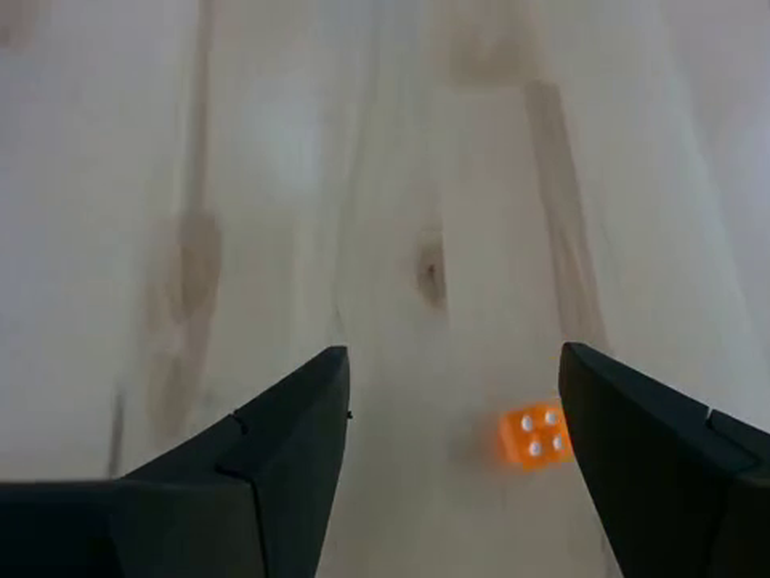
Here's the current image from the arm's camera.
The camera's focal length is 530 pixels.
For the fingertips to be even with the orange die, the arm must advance 19 mm.
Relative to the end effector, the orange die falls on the right.
